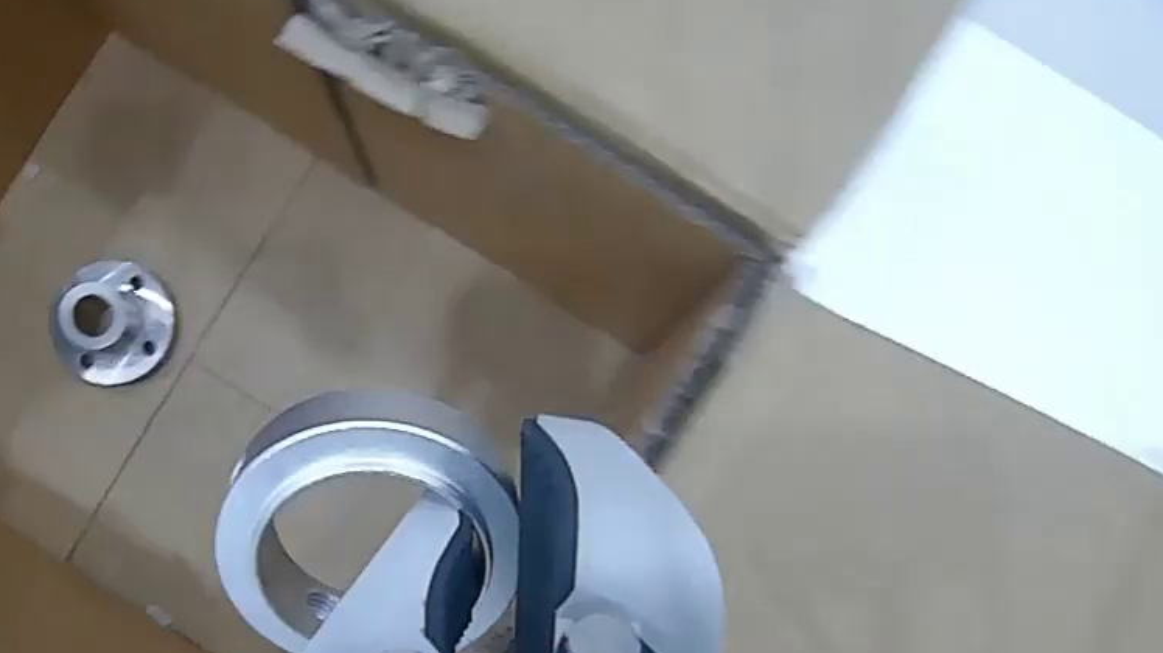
[request] Edge to edge, how wide is the round metal flange at (112,321), in cm?
[reply] 5.0 cm.
